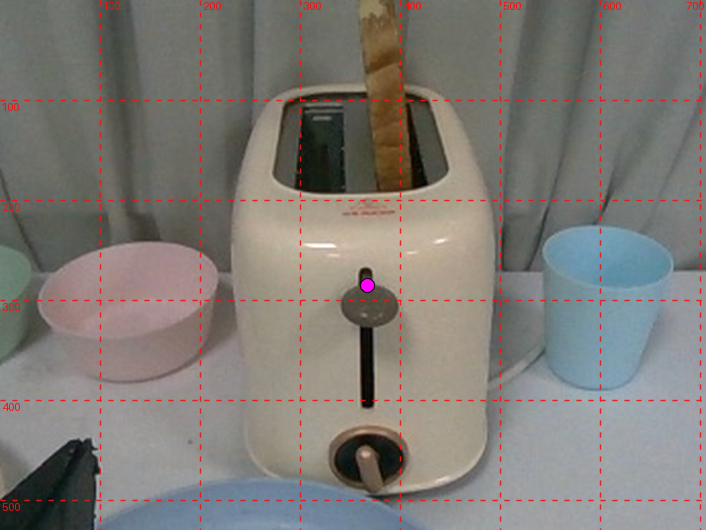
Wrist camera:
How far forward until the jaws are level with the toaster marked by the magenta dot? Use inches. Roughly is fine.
9 inches
